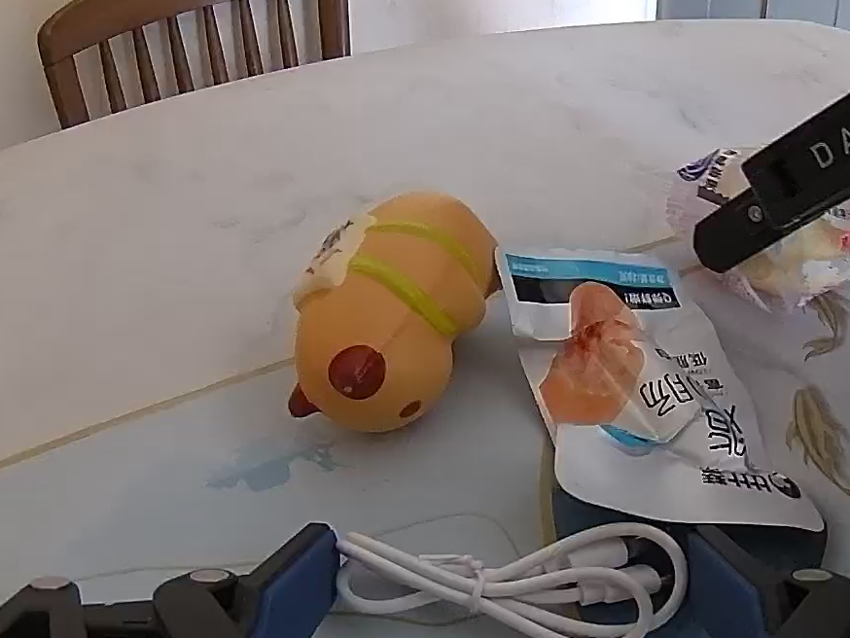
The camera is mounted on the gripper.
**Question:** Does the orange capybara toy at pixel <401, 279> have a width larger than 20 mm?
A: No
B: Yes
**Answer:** B

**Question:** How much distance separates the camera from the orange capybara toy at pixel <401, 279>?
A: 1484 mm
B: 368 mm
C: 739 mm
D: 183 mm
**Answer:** D

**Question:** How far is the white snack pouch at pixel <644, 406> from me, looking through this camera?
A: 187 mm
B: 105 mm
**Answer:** A

